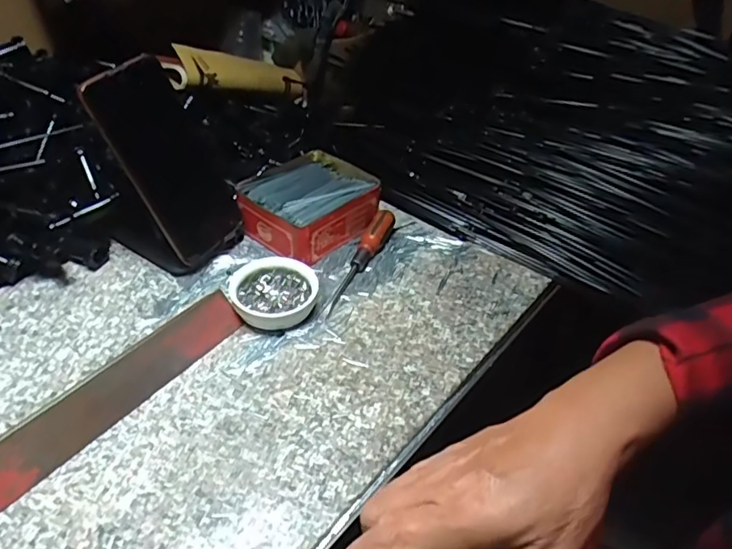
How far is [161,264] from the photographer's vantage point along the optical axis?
510 millimetres

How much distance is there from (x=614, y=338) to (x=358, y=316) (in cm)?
20.8

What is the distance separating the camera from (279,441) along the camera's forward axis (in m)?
0.38

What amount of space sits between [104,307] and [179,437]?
0.16 m

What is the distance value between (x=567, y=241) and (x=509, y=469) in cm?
34.0

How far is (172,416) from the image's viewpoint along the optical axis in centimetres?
38.6

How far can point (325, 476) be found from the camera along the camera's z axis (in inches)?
14.08

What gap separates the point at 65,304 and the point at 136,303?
5.8cm

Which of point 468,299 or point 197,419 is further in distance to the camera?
point 468,299

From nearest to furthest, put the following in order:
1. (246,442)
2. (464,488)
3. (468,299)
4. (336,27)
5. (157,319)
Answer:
(464,488) < (246,442) < (157,319) < (468,299) < (336,27)

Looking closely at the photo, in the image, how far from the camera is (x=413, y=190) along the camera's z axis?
0.61 metres

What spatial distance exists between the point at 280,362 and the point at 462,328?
0.520 ft

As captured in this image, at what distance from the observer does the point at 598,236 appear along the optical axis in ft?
1.80

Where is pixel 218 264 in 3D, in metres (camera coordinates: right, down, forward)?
(-0.140, -0.010, 0.520)

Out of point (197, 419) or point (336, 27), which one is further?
point (336, 27)

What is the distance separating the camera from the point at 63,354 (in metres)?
0.42

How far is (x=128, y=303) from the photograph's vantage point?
472 millimetres

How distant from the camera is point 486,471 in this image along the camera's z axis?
26.9 cm

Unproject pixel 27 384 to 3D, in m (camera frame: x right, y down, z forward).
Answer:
(-0.248, 0.081, 0.400)

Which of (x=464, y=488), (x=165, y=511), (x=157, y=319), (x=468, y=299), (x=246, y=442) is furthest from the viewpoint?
(x=468, y=299)

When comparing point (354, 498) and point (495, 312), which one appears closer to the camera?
point (354, 498)

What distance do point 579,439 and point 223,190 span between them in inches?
15.31

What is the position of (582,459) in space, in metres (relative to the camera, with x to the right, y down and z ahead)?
(0.106, 0.090, 0.266)
